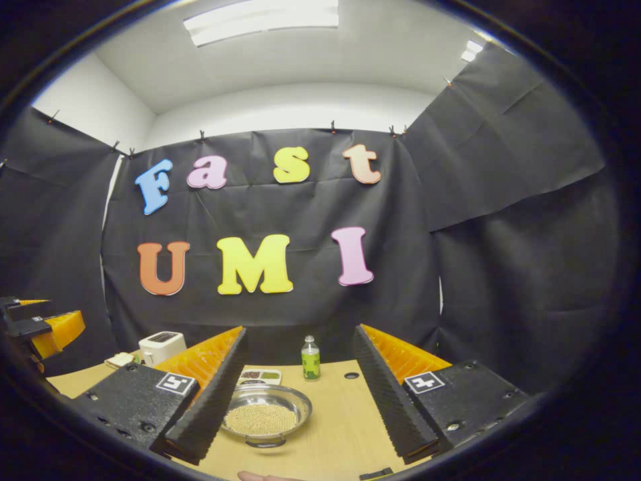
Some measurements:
Seen from the camera, the point at (350,166) lies at a depth of 113.4 cm.
The point at (183,147) has a depth from the camera of 96.0 cm.
The camera is separated from the point at (441,265) by 95.7 cm.
The depth of the point at (266,175) is 108.7 cm.
Seen from the camera, the point at (386,245) lies at a depth of 103.6 cm.
The point at (264,129) lies at roughly 120.9 cm from the camera.
Between the point at (264,129) and the point at (410,196), the distance is 102.1 cm.
